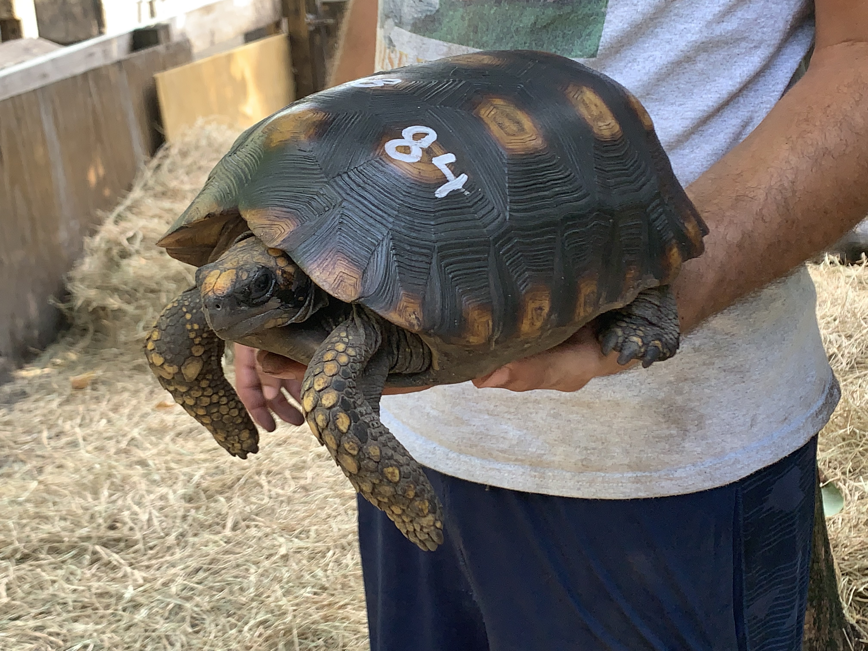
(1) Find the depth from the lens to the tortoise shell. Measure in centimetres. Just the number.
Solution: 91.6
